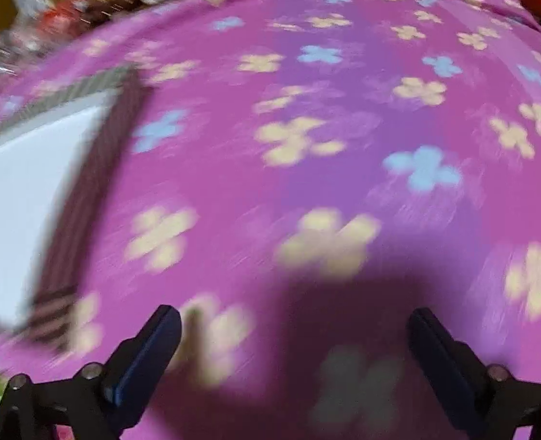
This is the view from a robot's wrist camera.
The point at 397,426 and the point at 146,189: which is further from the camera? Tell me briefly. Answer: The point at 146,189 is further away.
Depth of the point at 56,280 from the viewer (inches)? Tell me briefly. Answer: 5.2 in or so.
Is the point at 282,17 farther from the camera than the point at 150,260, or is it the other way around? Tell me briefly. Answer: That would be the point at 282,17.
